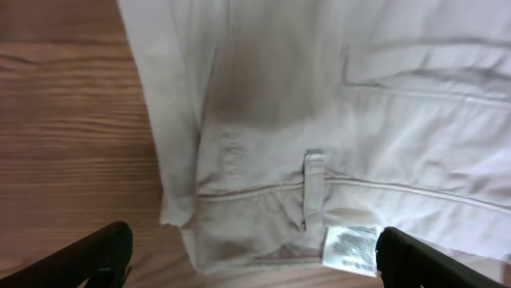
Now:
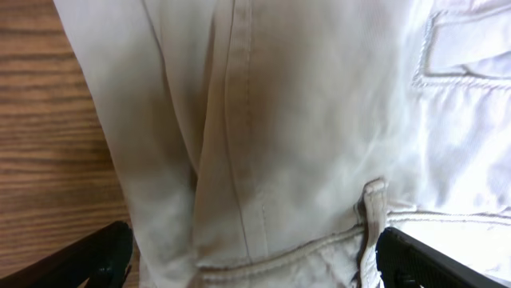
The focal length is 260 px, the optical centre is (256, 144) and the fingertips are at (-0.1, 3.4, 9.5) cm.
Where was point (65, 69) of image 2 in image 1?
[128, 66]
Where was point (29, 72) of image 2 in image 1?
[105, 67]
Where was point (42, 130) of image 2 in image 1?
[109, 105]
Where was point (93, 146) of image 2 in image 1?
[139, 117]
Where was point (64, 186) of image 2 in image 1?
[120, 143]
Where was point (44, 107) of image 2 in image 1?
[113, 90]
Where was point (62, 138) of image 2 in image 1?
[121, 111]
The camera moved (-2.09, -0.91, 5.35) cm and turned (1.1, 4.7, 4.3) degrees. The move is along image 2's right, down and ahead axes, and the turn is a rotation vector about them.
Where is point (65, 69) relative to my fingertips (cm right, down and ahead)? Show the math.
Same point in image 1: (128, 66)
Lens distortion: small
With the camera's turn undone = (128, 66) rotated by (-1.1, -4.7, -4.3) degrees = (95, 79)
Disparity in x = 95 - 65 = 30 px
Pixels from centre = 95 - 256 = -161 px
Depth = (focal length * move right - pixels from centre * move ahead) / disparity = (260 * (-2.09) - (-161) * 5.35) / 30 = (-543.4 - (-861.35)) / 30 = 317.95 / 30 = 10.6 cm
Right of the camera = (x - centre x) * depth / focal length = (65 - 256) * 10.6 / 260 = -7.8 cm
Down from the camera = (y - centre y) * depth / focal length = (69 - 144) * 10.6 / 260 = -3.1 cm
Offset = (right, down, depth) - fingertips = (-7.8, -3.1, 10.6) - (-0.1, 3.4, 9.5) = (-7.7, -6.5, 1.1) cm
Between the fingers? no
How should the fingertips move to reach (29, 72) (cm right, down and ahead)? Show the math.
Same point in image 1: (105, 67)
Lens distortion: small
With the camera's turn undone = (105, 67) rotated by (-1.1, -4.7, -4.3) degrees = (70, 81)
Disparity in x = 70 - 29 = 41 px
Pixels from centre = 70 - 256 = -186 px
Depth = (focal length * move right - pixels from centre * move ahead) / disparity = (260 * (-2.09) - (-186) * 5.35) / 41 = (-543.4 - (-995.1)) / 41 = 451.7 / 41 = 11.0 cm
Right of the camera: about -9.8 cm
Down from the camera: about -3.1 cm
Offset = (right, down, depth) - fingertips = (-9.8, -3.1, 11.0) - (-0.1, 3.4, 9.5) = (-9.7, -6.5, 1.5) cm
Between the fingers? no
